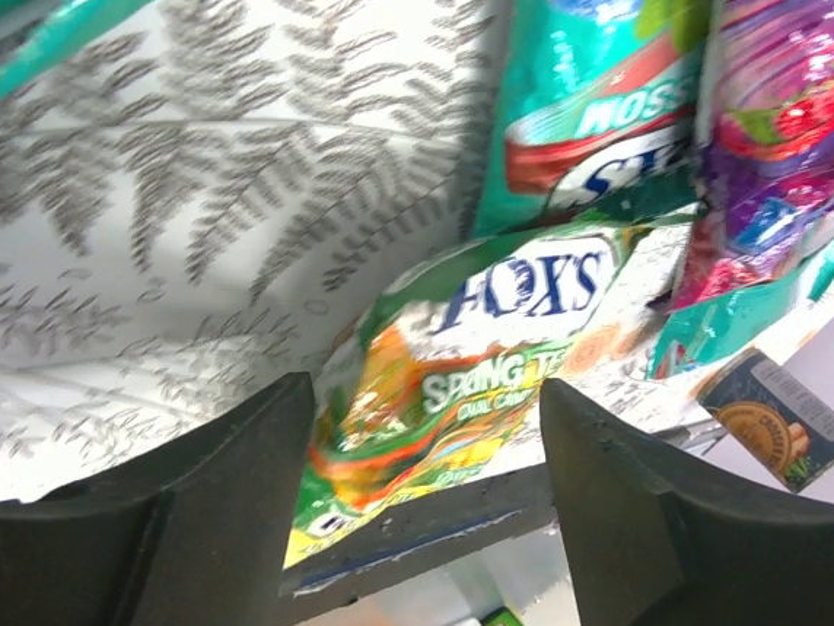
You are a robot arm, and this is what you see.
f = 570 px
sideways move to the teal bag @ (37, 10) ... Left: 4.8 centimetres.
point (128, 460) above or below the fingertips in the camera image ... Below.
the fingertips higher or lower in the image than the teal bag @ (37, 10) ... Lower.
